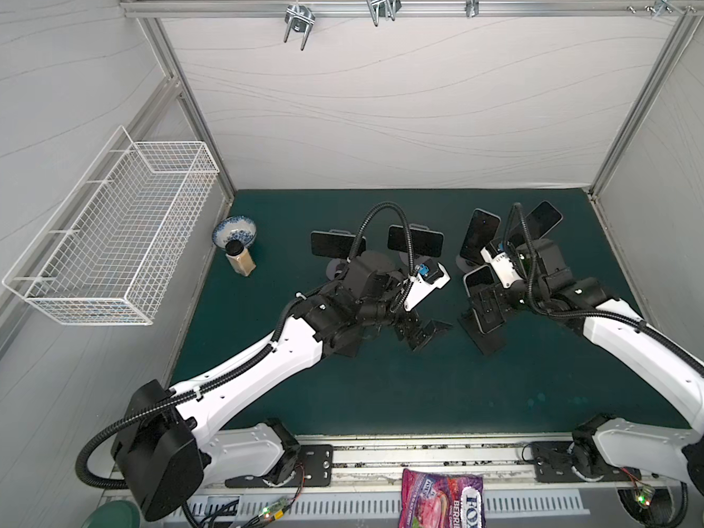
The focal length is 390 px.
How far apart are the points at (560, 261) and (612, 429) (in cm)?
28.9
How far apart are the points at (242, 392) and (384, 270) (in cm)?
24.6
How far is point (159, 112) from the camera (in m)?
0.866
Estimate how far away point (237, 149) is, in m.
1.140
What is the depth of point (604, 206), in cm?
127.5
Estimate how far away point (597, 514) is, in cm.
71.0
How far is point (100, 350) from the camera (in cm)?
71.9
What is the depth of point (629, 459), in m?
0.593
